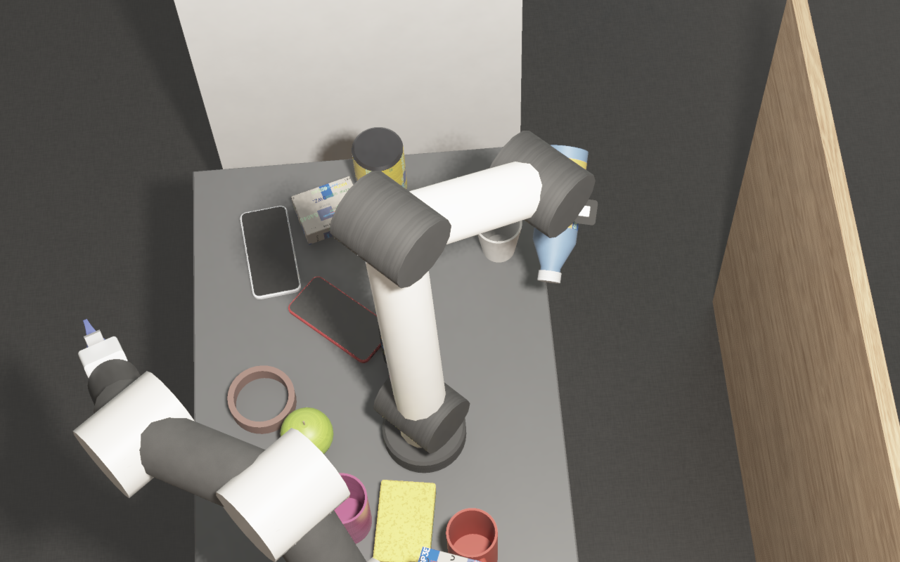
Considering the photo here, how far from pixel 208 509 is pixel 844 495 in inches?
33.05

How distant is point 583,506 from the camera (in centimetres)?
285.9

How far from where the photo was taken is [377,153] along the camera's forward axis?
2.358m

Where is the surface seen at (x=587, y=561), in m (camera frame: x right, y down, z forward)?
(0.233, 0.476, 2.813)

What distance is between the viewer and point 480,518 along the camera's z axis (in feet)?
7.033

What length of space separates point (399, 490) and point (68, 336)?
1058 mm

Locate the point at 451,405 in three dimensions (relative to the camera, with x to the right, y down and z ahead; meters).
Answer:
(0.002, 0.161, 2.141)

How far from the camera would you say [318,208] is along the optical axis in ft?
7.916

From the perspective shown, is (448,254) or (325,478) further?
(448,254)

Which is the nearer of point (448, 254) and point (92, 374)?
point (92, 374)

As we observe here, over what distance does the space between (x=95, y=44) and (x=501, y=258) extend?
1316 mm

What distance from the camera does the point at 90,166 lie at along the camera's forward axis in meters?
3.206

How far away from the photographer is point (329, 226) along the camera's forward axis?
2.398 m

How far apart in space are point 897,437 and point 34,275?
5.793 feet

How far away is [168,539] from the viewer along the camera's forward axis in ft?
9.362

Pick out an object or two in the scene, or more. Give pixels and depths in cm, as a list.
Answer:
- box (319, 208): 241.3 cm

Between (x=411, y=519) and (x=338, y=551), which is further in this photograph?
(x=411, y=519)

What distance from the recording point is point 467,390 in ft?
7.561
